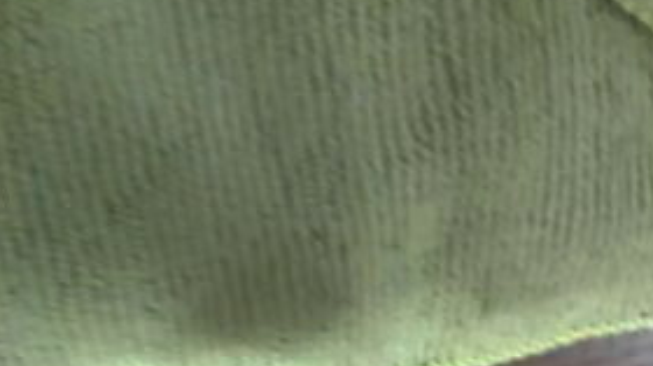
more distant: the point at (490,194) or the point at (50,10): point at (490,194)
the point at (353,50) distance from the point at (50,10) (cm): 3.6
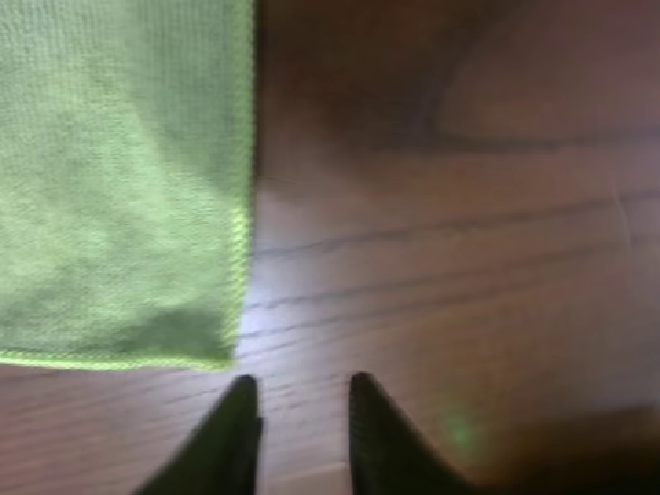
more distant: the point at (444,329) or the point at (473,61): point at (444,329)
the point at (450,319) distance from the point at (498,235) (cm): 3.4
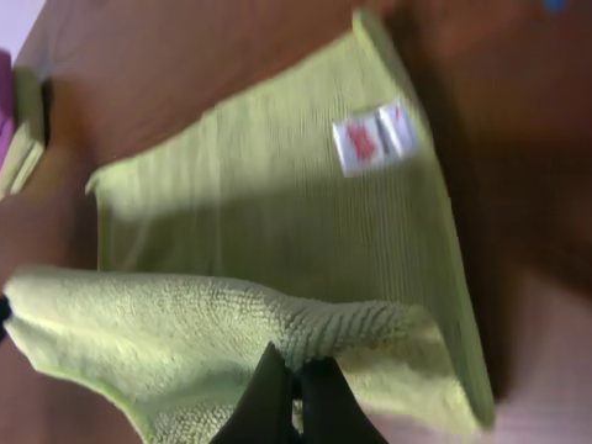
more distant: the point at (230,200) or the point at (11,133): point at (11,133)
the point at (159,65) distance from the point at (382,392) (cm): 26.6
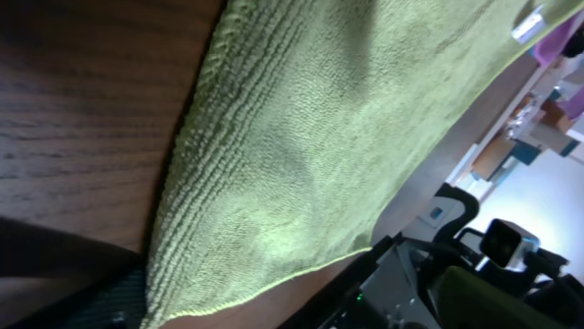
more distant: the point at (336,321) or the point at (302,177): point at (336,321)
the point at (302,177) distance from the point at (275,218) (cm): 2.3
